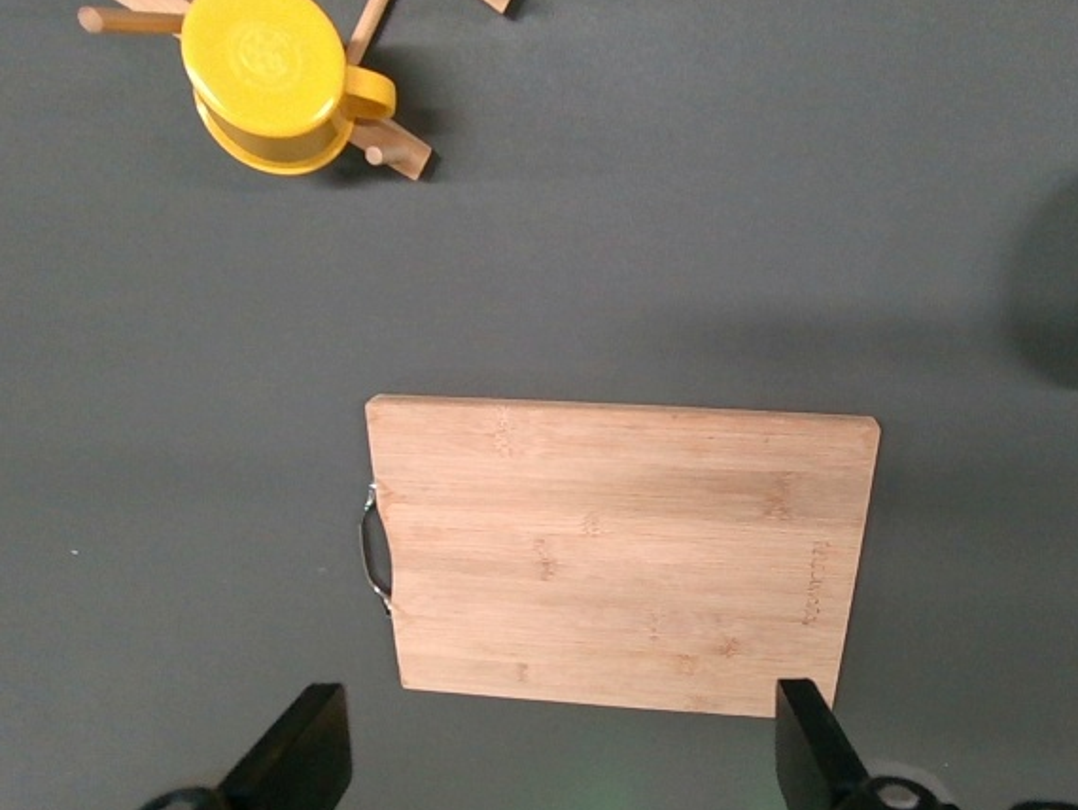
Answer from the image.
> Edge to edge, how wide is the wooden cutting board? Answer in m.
0.321
